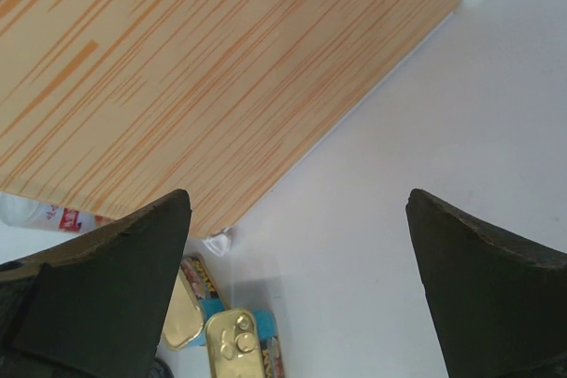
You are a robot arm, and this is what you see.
Q: Fingertips to the gold tin near (231, 329): how far, in centimetres?
A: 24.6 cm from the fingertips.
